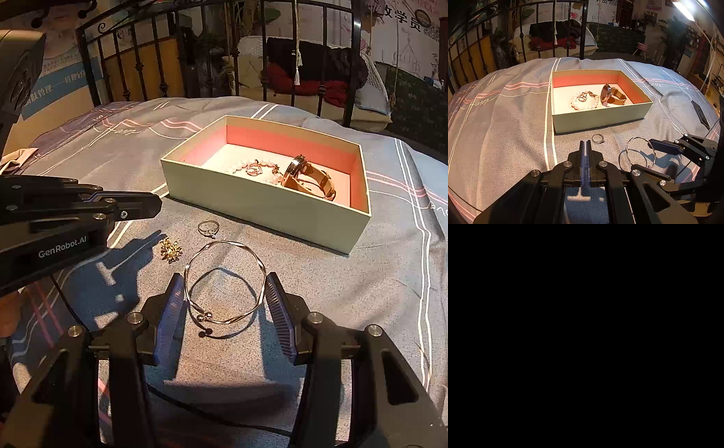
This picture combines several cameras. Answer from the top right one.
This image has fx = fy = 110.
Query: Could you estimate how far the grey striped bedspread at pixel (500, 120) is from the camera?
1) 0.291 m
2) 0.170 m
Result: 2) 0.170 m
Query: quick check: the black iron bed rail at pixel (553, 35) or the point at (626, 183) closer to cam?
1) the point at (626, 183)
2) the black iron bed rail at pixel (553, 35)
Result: 1) the point at (626, 183)
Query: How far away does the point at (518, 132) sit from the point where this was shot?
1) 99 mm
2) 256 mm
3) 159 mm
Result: 3) 159 mm
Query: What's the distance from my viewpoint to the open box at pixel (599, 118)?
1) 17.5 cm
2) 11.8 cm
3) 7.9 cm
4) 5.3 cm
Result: 1) 17.5 cm
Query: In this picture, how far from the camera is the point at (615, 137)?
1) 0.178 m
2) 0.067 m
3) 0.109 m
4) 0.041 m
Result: 1) 0.178 m
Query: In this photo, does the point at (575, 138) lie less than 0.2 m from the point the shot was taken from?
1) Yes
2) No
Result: 1) Yes
